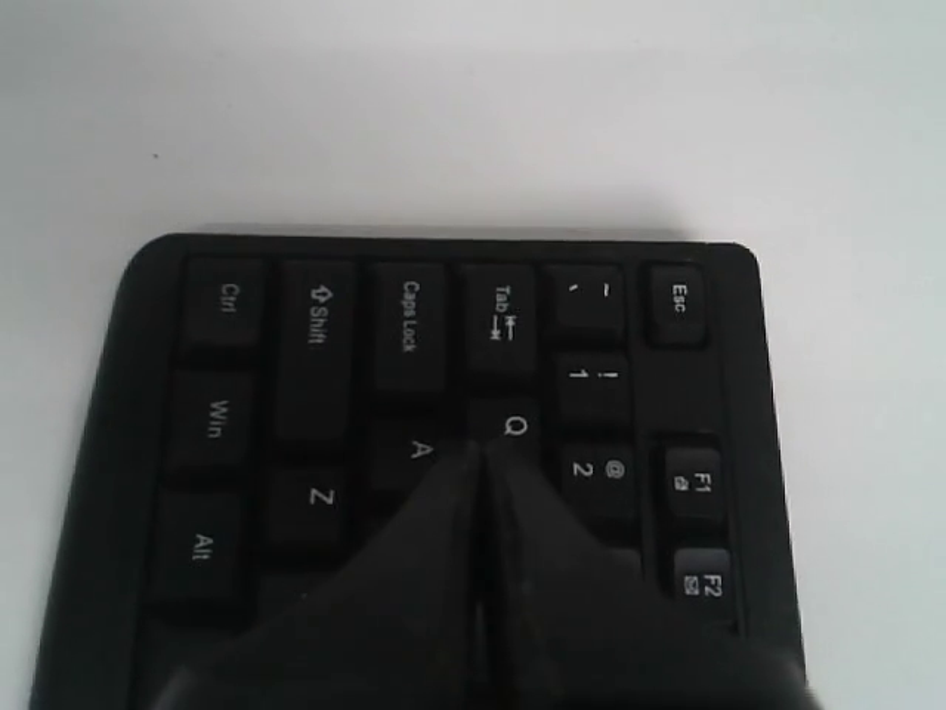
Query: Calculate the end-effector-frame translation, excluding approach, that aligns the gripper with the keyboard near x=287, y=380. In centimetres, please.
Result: left 3.9cm, up 1.1cm
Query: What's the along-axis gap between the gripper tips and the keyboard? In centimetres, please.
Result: 3.4cm
